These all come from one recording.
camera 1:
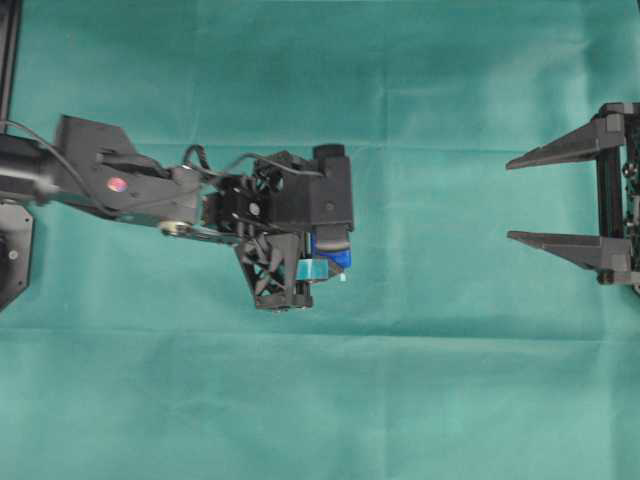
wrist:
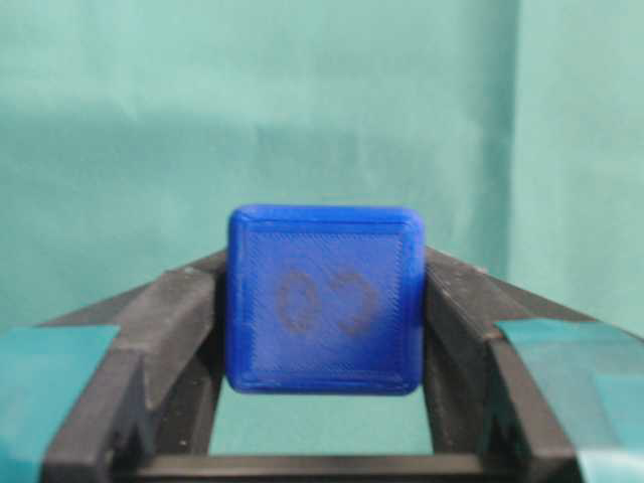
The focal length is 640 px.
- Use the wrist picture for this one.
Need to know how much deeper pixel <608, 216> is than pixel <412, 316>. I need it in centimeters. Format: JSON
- {"result_cm": 14.8}
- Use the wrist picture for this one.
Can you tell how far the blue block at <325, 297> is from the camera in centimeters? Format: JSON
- {"result_cm": 12.7}
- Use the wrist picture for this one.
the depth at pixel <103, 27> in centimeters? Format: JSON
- {"result_cm": 27.3}
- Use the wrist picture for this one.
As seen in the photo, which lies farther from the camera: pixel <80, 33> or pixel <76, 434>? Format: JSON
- {"result": "pixel <80, 33>"}
